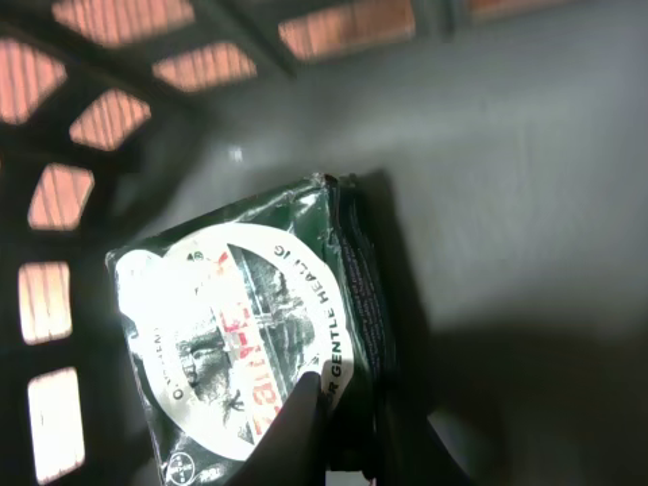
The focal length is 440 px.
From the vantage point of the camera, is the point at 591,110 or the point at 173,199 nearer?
the point at 591,110

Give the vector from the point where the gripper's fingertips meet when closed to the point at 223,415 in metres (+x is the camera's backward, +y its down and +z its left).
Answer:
(-0.005, 0.005, 0.026)

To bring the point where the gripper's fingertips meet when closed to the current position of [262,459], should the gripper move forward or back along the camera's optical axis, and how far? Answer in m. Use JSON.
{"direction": "back", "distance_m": 0.032}

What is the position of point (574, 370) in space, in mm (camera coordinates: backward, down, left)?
(-96, 29, -56)

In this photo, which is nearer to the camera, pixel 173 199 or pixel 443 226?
pixel 443 226

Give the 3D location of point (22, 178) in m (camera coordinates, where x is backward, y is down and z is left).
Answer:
(-0.104, -0.015, 0.070)

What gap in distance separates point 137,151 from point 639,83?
0.123m

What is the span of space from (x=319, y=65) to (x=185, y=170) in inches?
1.93

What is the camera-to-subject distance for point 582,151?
0.309ft

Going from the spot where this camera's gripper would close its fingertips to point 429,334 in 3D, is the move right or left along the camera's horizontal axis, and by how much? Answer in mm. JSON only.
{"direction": "right", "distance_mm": 23}

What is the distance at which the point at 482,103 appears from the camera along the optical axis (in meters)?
0.100

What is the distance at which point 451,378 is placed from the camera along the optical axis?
4.13 inches

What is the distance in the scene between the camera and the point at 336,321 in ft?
0.296

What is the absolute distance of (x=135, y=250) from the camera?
0.110m

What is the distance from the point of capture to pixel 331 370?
0.294 feet

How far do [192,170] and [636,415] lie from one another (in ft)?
0.408

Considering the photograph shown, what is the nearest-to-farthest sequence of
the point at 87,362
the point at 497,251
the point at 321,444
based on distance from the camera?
the point at 321,444 < the point at 497,251 < the point at 87,362

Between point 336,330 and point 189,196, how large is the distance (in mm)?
63

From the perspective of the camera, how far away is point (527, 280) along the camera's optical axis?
99 millimetres

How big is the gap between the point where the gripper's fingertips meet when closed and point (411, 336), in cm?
2.5

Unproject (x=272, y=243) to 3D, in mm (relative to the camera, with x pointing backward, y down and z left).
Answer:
(-96, 0, 11)

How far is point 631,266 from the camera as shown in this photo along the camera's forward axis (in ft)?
0.300

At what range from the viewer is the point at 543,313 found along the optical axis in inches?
3.85

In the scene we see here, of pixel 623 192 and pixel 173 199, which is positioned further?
pixel 173 199

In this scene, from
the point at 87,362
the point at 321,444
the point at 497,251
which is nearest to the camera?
the point at 321,444

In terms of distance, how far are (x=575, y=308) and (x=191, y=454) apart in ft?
0.309

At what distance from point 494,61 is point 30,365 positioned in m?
0.132
